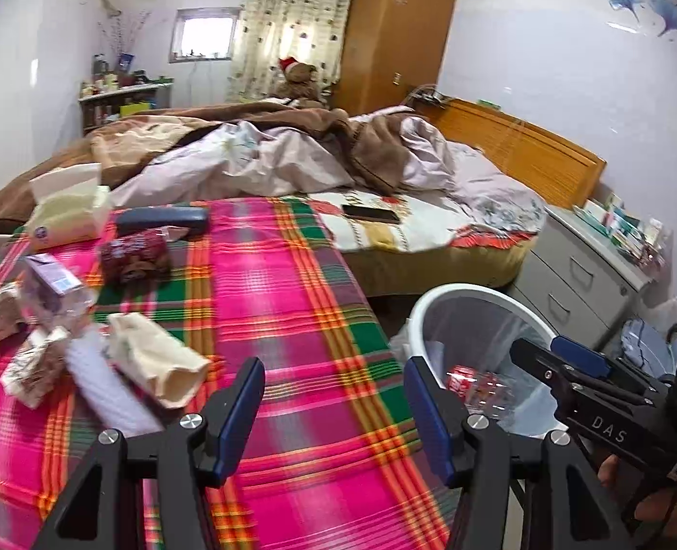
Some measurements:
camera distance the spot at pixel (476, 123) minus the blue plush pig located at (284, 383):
Not found
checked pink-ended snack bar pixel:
No checked pink-ended snack bar visible
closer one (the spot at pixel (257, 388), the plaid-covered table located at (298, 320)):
The spot at pixel (257, 388)
